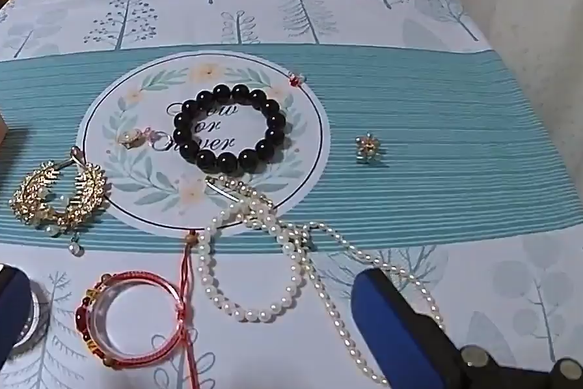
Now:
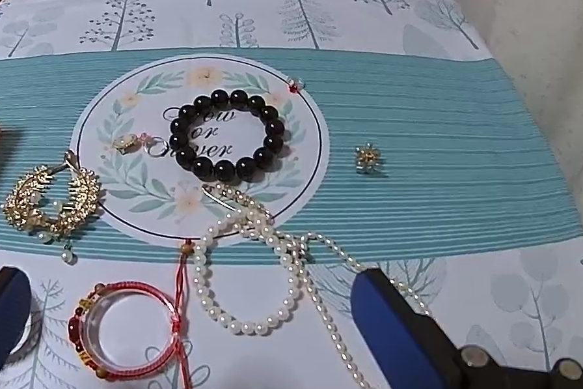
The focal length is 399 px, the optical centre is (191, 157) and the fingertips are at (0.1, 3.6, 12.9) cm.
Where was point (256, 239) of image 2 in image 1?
[259, 228]
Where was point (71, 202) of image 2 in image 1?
[77, 196]
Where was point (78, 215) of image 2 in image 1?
[84, 208]
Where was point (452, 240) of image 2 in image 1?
[453, 228]
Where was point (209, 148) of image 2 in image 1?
[212, 142]
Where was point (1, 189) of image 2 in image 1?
[9, 185]
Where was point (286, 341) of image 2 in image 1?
[289, 327]
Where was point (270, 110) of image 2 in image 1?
[271, 103]
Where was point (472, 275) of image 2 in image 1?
[473, 262]
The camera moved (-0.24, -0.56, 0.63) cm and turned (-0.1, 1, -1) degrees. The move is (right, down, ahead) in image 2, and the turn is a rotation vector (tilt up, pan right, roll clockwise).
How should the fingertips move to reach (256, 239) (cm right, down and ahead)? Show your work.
Same point in image 1: (259, 228)
Lens distortion: small
With the camera's turn undone = (259, 228) rotated by (0.1, -1, 1) degrees = (251, 228)
Disparity in y = 228 − 239 = -11 px
Pixels from centre = 228 − 157 = 71 px
Depth = (focal length × move down − pixels from centre × move ahead) ÷ disparity = (399 × (-0.56) − 71 × 0.63) ÷ (-11) = (-223.44 − 44.73) ÷ (-11) = -268.17 ÷ (-11) = 24.4 cm
Right of the camera ≈ 4.1 cm
Down from the camera ≈ 5.1 cm
From the fingertips = (right, down, depth) − fingertips = (4.1, 5.1, 24.4) − (0.1, 3.6, 12.9) = (4.0, 1.5, 11.5) cm
Between the fingers? no
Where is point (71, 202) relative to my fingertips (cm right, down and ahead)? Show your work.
Same point in image 1: (77, 196)
Lens distortion: small
With the camera's turn undone = (77, 196) rotated by (0.1, -1, 1) degrees = (69, 193)
Disparity in y = 193 − 202 = -9 px, too small to triangulate
Estimated depth ≈ 27.8 cm
Right of the camera ≈ -8.7 cm
Down from the camera ≈ 3.2 cm
From the fingertips = (right, down, depth) − fingertips = (-8.7, 3.2, 27.8) − (0.1, 3.6, 12.9) = (-8.8, -0.4, 14.9) cm
Between the fingers? no
